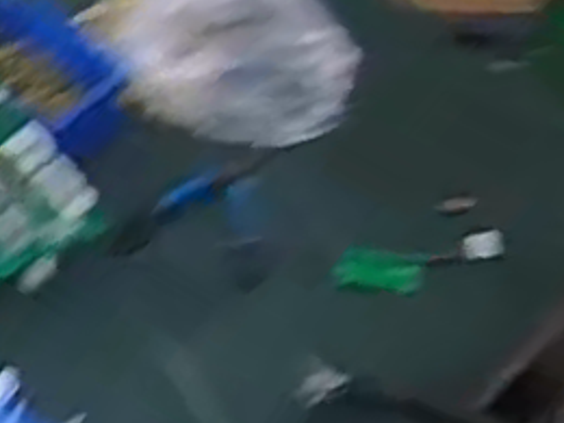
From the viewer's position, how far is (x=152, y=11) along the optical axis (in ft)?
3.519

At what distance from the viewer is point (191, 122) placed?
1018 mm

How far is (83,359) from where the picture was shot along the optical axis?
993 millimetres

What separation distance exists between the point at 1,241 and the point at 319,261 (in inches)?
9.35

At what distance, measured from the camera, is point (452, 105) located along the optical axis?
1111 mm

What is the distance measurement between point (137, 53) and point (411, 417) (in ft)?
1.188

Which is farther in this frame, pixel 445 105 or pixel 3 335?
pixel 445 105

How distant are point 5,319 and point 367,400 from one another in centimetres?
26.4

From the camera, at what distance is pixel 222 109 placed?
1.007 m

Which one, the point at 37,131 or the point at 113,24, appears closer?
the point at 37,131

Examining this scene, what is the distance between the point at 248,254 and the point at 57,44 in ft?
0.711

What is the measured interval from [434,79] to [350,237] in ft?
0.589

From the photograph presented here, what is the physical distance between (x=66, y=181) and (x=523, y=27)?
482 millimetres

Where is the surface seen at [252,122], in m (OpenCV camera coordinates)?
(-0.021, -0.062, 0.999)

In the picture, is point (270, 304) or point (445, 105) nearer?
point (270, 304)

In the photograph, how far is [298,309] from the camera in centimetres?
100.3

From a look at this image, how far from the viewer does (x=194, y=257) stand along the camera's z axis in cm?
100.1

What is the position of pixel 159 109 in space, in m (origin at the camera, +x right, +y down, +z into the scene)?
(-0.088, -0.073, 1.018)

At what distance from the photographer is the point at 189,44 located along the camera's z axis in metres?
1.079

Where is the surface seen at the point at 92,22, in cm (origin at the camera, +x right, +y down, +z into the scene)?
(-14.6, -14.6, 108.8)

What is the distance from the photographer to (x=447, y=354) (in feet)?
3.354
